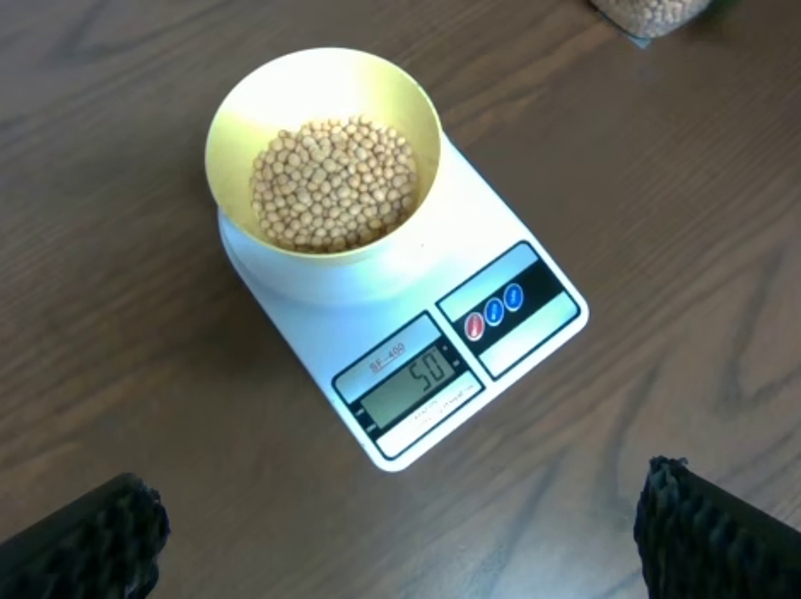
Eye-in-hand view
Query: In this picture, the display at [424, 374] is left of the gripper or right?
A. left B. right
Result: B
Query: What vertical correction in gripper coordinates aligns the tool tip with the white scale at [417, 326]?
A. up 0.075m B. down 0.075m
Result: B
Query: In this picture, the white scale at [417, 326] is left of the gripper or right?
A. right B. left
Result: A
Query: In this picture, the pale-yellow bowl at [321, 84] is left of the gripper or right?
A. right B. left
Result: B
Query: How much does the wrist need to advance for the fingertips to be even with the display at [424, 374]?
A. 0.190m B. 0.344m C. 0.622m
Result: A
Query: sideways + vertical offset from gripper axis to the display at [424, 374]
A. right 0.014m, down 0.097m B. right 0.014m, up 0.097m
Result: A
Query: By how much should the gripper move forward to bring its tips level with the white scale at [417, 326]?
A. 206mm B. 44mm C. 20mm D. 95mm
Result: A
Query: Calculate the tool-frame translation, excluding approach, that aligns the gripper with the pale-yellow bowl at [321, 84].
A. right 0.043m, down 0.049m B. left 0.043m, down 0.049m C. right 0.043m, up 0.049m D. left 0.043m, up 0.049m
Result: D
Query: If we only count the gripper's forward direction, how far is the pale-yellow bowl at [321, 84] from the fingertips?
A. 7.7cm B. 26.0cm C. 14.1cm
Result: B
